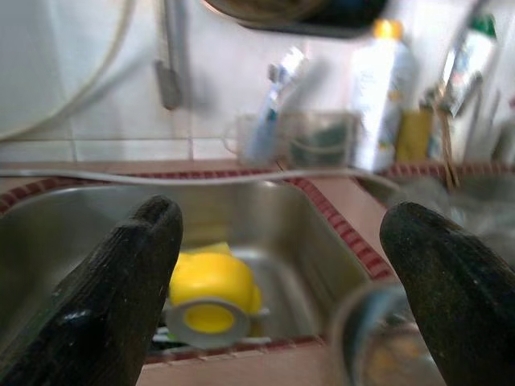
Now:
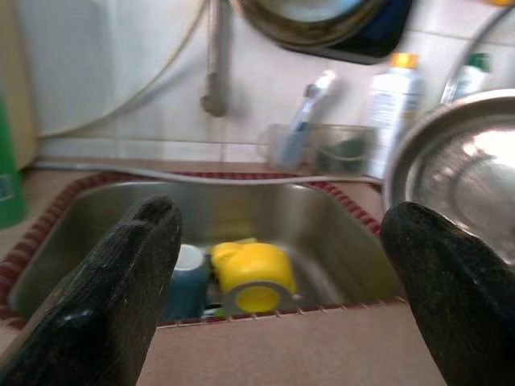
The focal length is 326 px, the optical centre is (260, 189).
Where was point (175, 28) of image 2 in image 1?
[119, 13]
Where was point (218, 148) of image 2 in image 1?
[184, 145]
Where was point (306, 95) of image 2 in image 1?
[271, 78]
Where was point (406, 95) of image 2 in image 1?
[394, 72]
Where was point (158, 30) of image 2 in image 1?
[100, 17]
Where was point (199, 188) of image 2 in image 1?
[157, 191]
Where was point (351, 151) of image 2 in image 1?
[330, 141]
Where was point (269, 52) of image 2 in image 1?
[231, 33]
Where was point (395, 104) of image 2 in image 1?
[381, 83]
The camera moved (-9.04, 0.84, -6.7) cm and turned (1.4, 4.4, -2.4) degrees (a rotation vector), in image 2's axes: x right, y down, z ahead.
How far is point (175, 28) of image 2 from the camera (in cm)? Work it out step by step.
Same point in image 1: (119, 13)
Lens distortion: small
Corrected for the turn = (119, 13) rotated by (-1.4, -4.4, 2.4) degrees = (98, 11)
Parallax in x = 98 - 175 = -77 px
Pixels from centre = 98 - 260 = -162 px
Depth = (focal length · move right - pixels from centre · move ahead) / parallax = (326 · (-9.04) - (-162) · (-6.7)) / (-77) = (-2947.04 - 1085.4) / (-77) = -4032.44 / (-77) = 52.4 cm
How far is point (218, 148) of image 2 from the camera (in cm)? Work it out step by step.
Same point in image 1: (184, 145)
Lens distortion: small
Corrected for the turn = (184, 145) rotated by (-1.4, -4.4, 2.4) degrees = (159, 149)
Parallax in x = 159 - 218 = -59 px
Pixels from centre = 159 - 260 = -101 px
Depth = (focal length · move right - pixels from centre · move ahead) / parallax = (326 · (-9.04) - (-101) · (-6.7)) / (-59) = (-2947.04 - 676.7) / (-59) = -3623.74 / (-59) = 61.4 cm
